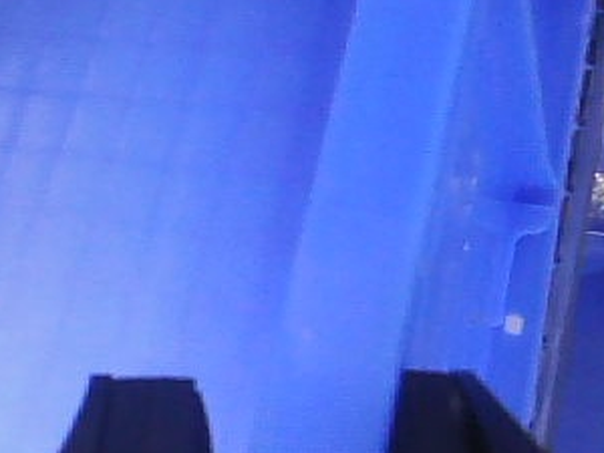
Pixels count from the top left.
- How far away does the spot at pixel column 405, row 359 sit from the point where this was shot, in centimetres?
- Close to 11.3 centimetres.
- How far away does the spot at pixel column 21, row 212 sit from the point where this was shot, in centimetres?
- Close to 30.3 centimetres.
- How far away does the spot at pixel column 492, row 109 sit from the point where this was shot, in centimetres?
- Close to 25.4 centimetres.
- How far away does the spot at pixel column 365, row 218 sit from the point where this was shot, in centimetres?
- Close to 11.2 centimetres.
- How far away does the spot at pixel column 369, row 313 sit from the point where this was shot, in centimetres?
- Close to 11.4 centimetres.
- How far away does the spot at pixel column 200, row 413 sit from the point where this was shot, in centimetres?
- Close to 10.3 centimetres.
